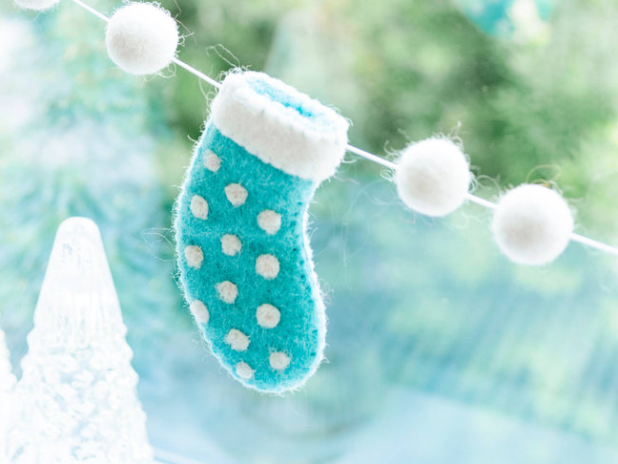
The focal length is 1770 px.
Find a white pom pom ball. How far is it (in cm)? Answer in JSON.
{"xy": [532, 224], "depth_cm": 47.1}
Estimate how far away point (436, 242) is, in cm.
65.1
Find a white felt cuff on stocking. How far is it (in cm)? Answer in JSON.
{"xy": [280, 125], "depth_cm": 48.1}
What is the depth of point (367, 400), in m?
0.692
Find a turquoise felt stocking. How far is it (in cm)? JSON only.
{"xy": [257, 228], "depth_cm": 49.3}
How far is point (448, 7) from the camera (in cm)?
62.4
